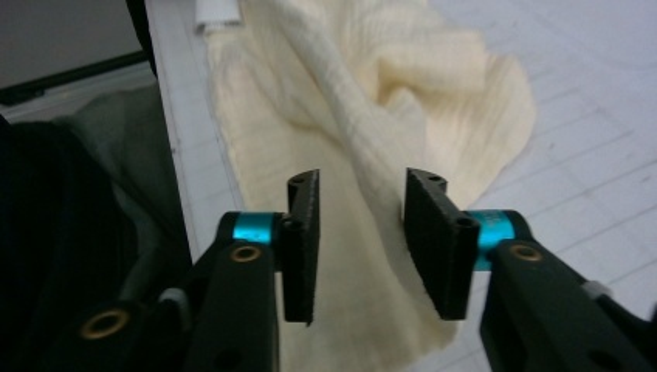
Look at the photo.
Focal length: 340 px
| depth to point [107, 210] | 26 centimeters |
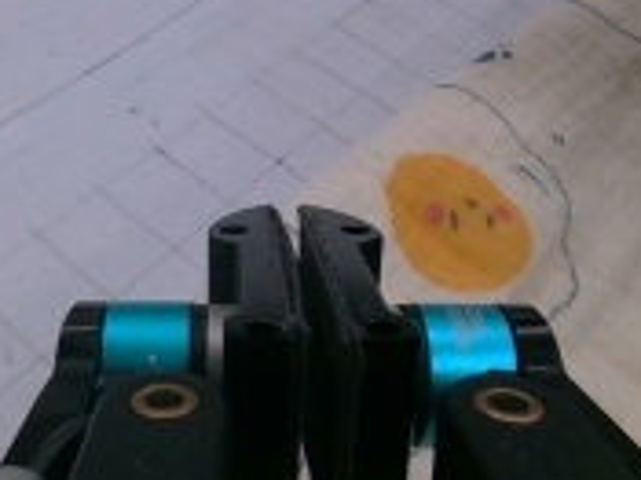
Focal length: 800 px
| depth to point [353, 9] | 25 centimeters |
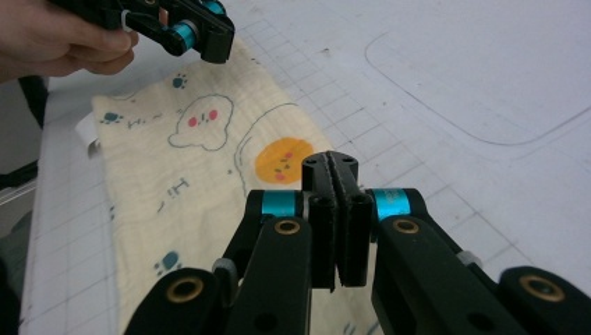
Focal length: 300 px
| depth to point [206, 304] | 5 centimeters |
